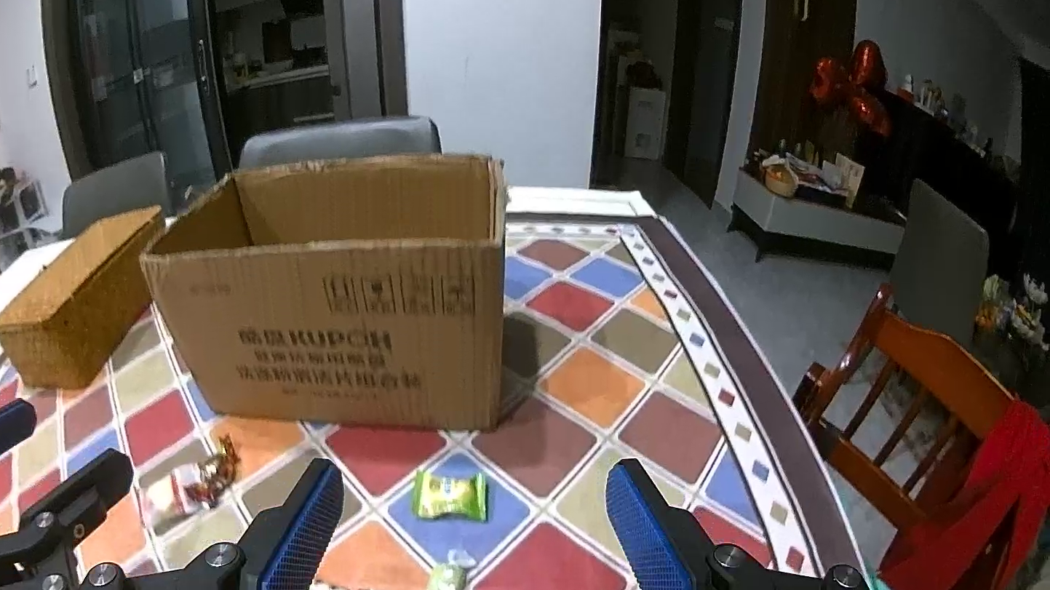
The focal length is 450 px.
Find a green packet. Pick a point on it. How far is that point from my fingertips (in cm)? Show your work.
Where the fingertips would meet: at (478, 465), depth ≈ 12.9 cm
Green packet: at (437, 495), depth ≈ 26.3 cm
Ahead = object depth - fingertip depth = 26.3 - 12.9 = 13.4 cm
Right of the fingertips ≈ -2.4 cm
Down from the fingertips ≈ 5.7 cm
Straight-line distance = √(ahead² + right² + down²) = √(13.4² + (-2.4)² + 5.7²) = 14.8 cm
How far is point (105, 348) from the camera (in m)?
0.372
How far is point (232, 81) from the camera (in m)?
2.784
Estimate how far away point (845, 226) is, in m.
1.755
